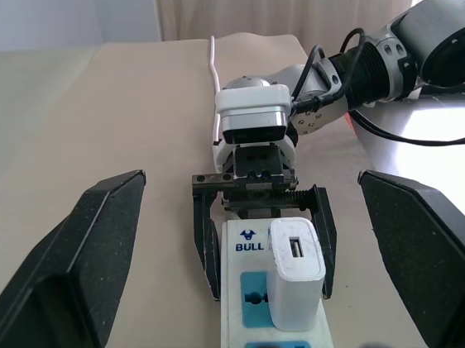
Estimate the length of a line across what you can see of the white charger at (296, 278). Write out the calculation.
True size: about 6.1 cm
Edges: (296, 218), (296, 330)
Apparent size = 330 - 218 = 112 px
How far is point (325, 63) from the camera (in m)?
0.302
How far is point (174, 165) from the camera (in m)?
0.348
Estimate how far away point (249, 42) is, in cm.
66.3
